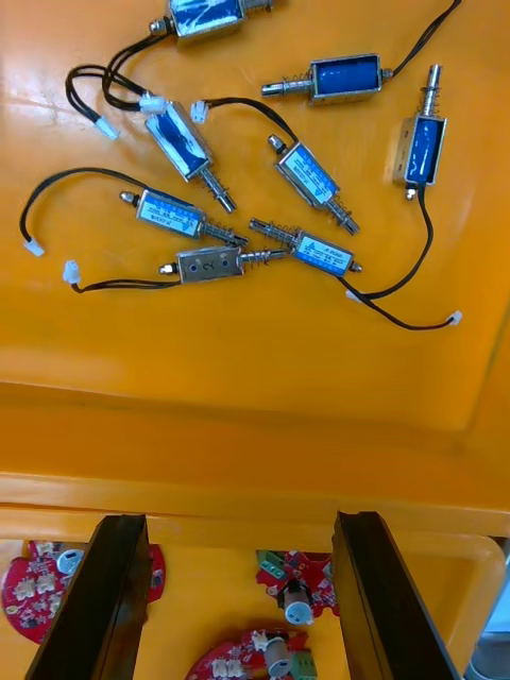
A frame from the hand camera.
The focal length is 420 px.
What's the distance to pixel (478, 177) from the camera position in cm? 21.3 centimeters.
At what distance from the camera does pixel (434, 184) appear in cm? 21.2 centimeters.
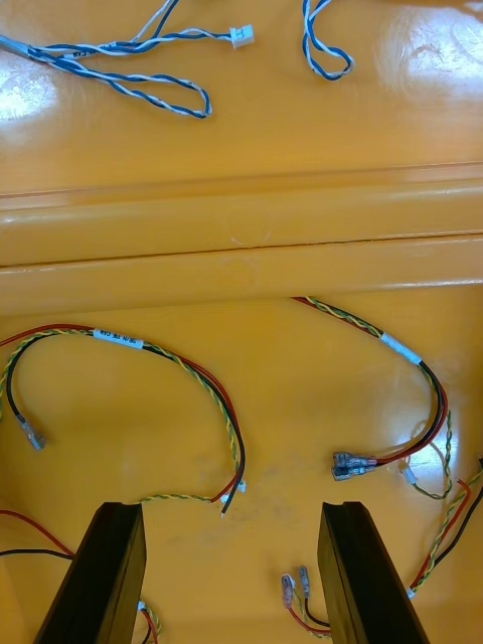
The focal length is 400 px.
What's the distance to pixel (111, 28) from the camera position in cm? 14.7 centimeters.
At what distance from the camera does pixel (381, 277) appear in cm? 11.5 centimeters.
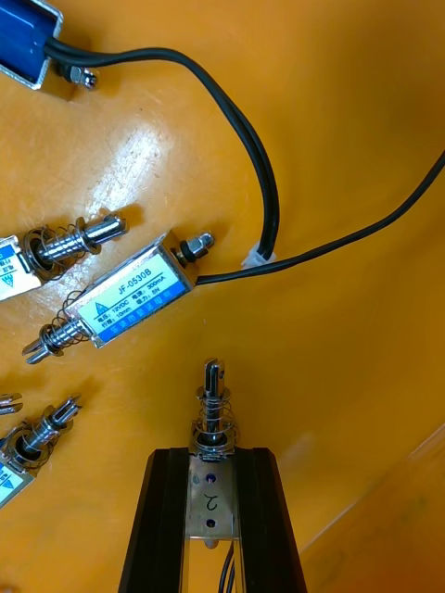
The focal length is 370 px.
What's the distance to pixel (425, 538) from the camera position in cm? 9.3 centimeters.
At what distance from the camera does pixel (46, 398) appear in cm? 11.3 centimeters.
